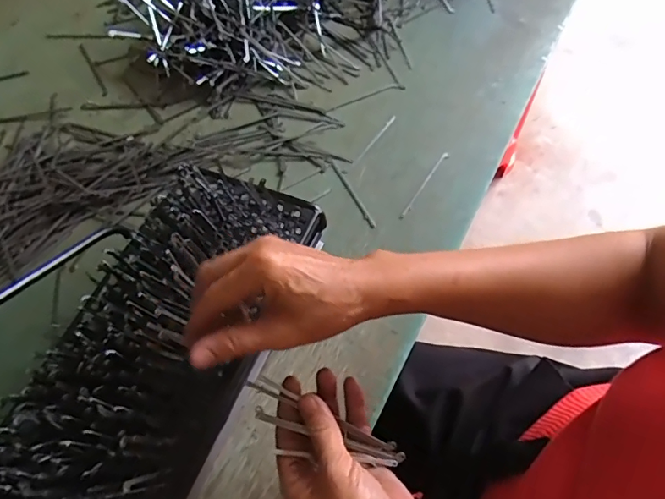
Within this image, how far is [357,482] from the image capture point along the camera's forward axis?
303 mm

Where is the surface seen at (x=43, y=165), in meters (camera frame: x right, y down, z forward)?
(-0.344, -0.100, 0.573)

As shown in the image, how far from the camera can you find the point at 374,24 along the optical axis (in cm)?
69.0

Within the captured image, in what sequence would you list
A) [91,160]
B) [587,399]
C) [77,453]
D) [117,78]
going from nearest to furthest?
[77,453]
[587,399]
[91,160]
[117,78]

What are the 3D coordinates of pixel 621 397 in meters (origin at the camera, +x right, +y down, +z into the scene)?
(0.166, 0.085, 0.276)

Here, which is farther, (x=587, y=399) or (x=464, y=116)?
(x=464, y=116)

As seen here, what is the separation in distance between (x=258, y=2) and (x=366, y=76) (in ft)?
0.568

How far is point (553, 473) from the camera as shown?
0.331m

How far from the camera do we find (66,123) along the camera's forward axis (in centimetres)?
60.9

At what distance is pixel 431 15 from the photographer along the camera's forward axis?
720 mm

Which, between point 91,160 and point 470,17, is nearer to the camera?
point 91,160

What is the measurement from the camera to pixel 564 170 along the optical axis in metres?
1.378

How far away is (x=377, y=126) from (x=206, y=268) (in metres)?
0.356

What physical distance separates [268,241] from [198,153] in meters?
0.310

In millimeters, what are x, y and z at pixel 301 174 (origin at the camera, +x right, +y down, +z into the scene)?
(-37, -89, 570)

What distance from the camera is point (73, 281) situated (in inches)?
19.65

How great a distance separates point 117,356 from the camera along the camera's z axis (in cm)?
34.1

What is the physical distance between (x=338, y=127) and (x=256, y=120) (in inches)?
4.13

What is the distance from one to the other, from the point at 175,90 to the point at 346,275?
44.3cm

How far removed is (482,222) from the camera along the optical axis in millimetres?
1270

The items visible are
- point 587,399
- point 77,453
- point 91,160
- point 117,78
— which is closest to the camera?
point 77,453

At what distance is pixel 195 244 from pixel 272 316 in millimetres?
148

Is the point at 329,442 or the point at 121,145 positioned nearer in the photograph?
the point at 329,442
